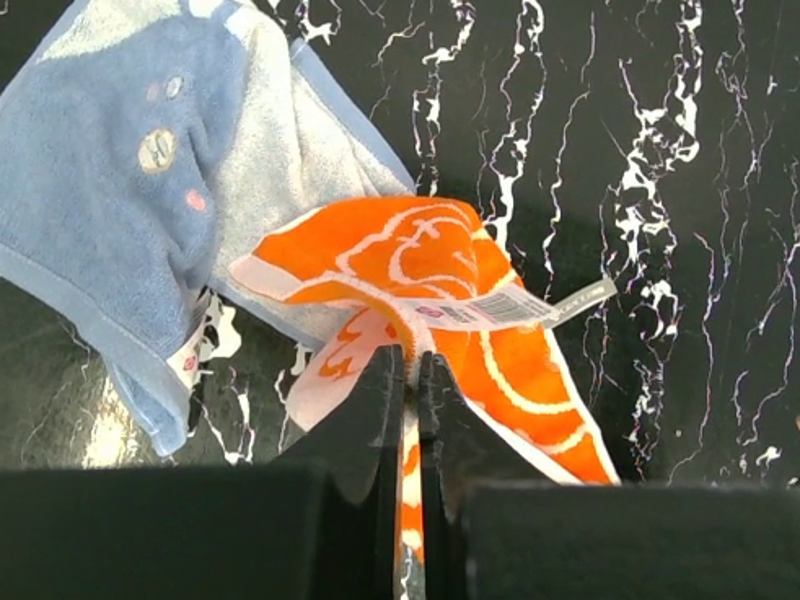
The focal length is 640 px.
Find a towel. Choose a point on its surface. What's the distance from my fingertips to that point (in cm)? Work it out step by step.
Where the fingertips would meet: pixel (414, 369), depth ≈ 14.9 cm
Towel: pixel (165, 132), depth ≈ 34.5 cm
Forward = object depth − fingertip depth = 34.5 − 14.9 = 19.6 cm
Right of the fingertips ≈ -13.8 cm
Down from the fingertips ≈ -10.3 cm
Total distance = √(forward² + right² + down²) = √(19.6² + (-13.8)² + (-10.3)²) = 26.1 cm
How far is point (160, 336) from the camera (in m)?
0.32
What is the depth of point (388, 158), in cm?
40.7
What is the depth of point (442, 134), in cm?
42.2
